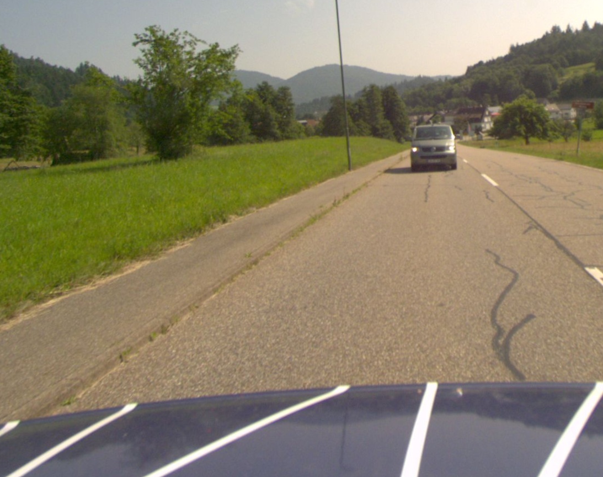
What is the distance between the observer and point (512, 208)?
930 centimetres

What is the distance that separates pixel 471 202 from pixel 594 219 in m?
3.17

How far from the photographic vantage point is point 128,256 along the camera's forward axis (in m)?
7.18

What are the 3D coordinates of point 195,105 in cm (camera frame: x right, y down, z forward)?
(-446, -590, 2334)

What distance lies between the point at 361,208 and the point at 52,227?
18.0 feet

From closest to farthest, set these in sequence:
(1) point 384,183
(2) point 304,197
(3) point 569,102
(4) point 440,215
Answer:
(4) point 440,215 → (2) point 304,197 → (1) point 384,183 → (3) point 569,102

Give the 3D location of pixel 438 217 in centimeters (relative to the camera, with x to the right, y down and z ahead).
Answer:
(260, -33, 933)

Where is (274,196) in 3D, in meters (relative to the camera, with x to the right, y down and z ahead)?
(-0.53, -1.00, 12.53)

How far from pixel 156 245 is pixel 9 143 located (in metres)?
50.8

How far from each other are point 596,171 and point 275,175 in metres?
10.7

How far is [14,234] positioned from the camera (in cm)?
937

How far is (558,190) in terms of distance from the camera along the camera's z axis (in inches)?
448

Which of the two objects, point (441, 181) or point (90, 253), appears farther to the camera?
point (441, 181)

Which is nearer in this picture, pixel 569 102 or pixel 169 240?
pixel 169 240

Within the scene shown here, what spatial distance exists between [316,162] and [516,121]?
4042 centimetres

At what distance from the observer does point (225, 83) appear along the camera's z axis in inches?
972

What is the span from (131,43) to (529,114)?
44.6 metres

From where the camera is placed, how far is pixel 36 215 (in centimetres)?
1160

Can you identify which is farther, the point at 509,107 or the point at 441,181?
the point at 509,107

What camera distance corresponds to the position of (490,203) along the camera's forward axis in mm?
10275

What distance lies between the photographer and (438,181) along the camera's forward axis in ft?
51.3

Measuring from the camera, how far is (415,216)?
31.5 feet

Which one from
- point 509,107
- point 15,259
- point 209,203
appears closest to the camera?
point 15,259
